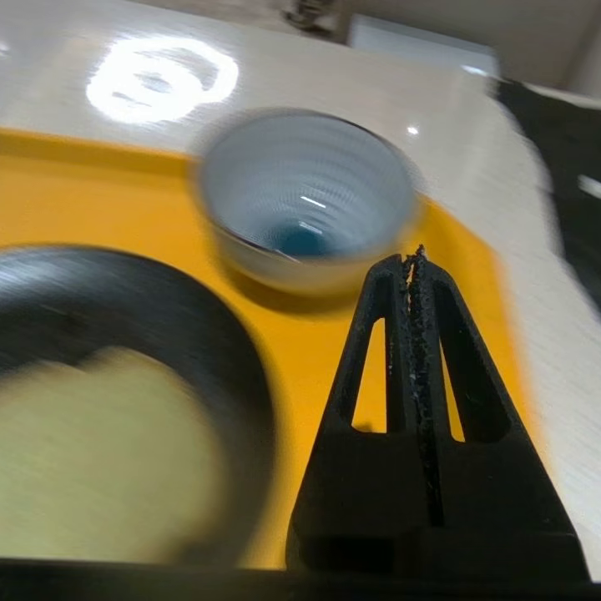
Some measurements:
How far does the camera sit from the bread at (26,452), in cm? 20.1
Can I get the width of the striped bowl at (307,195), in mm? 112
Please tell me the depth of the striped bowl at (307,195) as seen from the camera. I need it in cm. 31.6
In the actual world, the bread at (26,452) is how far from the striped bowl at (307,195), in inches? 7.5
